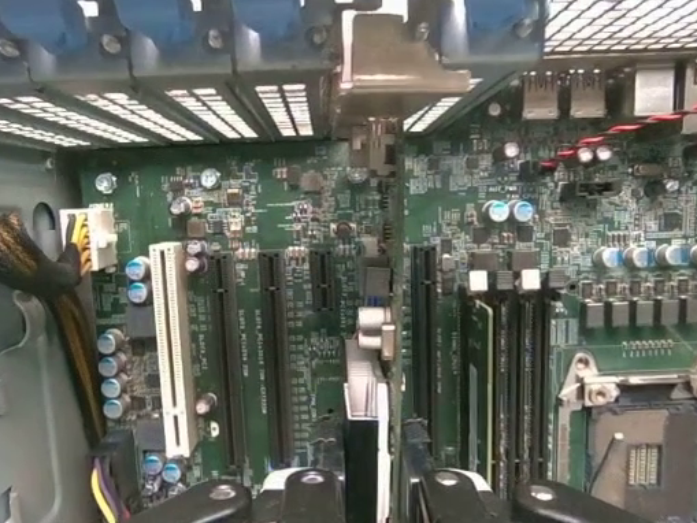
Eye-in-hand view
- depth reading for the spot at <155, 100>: 13 cm
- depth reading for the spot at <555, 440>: 23 cm
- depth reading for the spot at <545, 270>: 22 cm
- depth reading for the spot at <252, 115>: 16 cm
